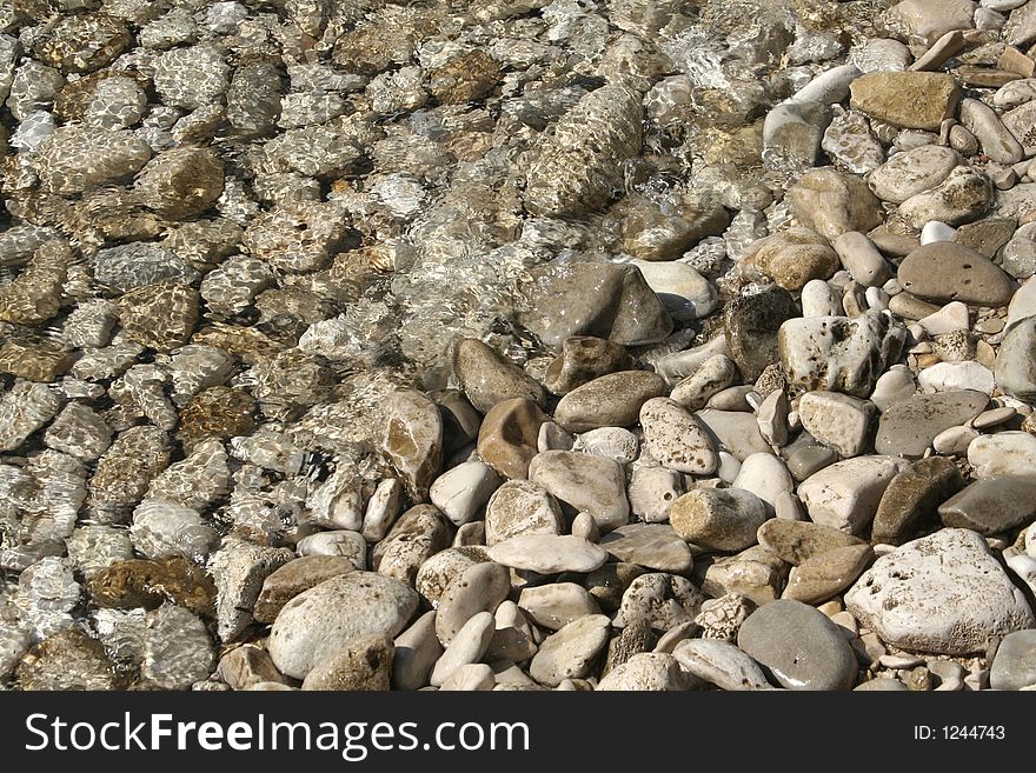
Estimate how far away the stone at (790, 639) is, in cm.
331.6
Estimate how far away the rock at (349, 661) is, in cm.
343.9
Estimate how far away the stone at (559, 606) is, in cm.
364.5
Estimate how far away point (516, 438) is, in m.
4.352
